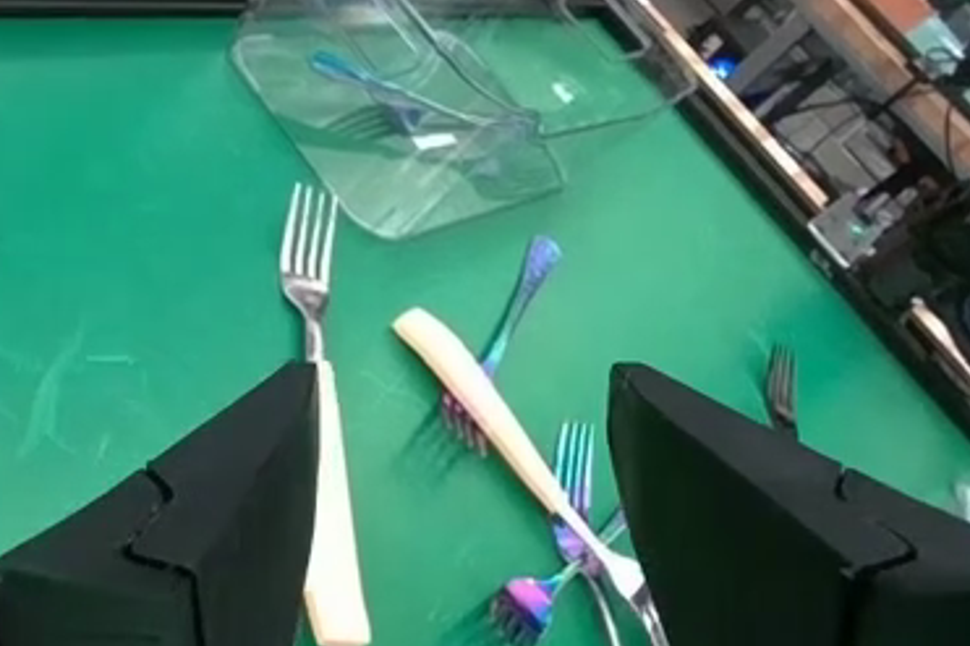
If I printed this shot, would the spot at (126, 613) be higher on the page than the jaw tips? no
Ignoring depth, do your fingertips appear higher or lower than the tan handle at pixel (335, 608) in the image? higher
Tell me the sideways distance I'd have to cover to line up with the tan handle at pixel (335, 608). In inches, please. left by 1.1
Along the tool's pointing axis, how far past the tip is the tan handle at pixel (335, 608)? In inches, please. 4.9
